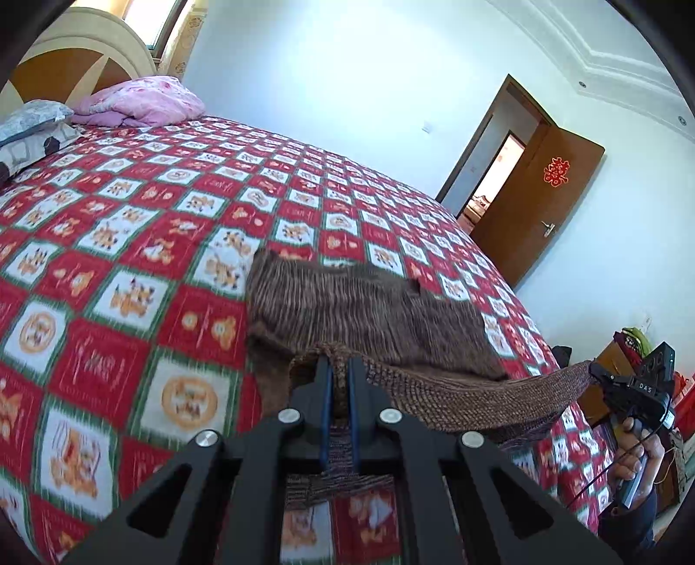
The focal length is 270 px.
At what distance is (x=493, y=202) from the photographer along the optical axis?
101.35 inches

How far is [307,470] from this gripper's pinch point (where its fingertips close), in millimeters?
68

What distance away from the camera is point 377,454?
2.62 inches

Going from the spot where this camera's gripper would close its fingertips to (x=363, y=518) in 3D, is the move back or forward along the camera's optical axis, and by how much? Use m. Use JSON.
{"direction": "forward", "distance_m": 0.037}

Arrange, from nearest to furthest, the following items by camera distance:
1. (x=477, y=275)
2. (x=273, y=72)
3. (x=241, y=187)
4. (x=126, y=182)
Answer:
(x=126, y=182)
(x=241, y=187)
(x=477, y=275)
(x=273, y=72)

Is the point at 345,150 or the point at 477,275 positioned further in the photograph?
the point at 345,150

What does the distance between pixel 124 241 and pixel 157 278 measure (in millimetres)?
96

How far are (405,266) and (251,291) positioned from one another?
345 millimetres

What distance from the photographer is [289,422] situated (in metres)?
0.074

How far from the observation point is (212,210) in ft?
1.351

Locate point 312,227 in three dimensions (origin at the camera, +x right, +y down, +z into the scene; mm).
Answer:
(-55, -139, 521)

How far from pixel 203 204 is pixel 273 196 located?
0.595 ft

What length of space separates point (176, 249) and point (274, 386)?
0.226 meters

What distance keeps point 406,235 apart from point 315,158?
0.582 meters

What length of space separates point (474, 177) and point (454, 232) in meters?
3.698

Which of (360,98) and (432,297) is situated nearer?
(432,297)

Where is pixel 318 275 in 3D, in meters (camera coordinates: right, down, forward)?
(-0.031, -0.030, 0.384)

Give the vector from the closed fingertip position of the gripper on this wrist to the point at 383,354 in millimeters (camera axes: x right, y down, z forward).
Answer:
(53, 36, 184)

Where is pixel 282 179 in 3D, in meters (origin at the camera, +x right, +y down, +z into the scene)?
(-0.153, -0.315, 0.656)

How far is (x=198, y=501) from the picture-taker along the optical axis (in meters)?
0.041

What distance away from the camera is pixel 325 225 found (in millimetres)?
548

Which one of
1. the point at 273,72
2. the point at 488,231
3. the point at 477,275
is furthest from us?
the point at 488,231

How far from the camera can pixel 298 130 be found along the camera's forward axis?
6.028 ft

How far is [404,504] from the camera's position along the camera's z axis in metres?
0.049

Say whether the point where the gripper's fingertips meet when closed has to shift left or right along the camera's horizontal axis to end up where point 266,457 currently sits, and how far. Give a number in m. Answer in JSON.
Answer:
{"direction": "left", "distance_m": 0.019}

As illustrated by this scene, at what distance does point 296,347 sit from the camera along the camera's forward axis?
271mm
